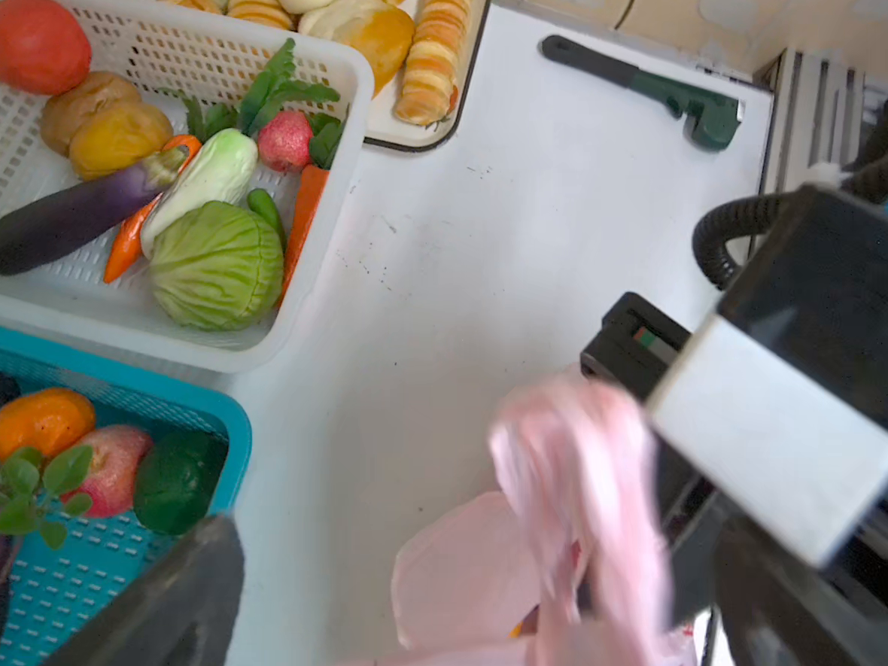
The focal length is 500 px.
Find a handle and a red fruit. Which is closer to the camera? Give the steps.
Handle: at (568, 53), depth ≈ 55.0 cm
Red fruit: at (26, 31), depth ≈ 40.6 cm
Depths: 40.6 < 55.0
Closer to the camera: red fruit
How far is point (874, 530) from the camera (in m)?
0.13
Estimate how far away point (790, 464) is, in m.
0.07
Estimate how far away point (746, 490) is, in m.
0.08
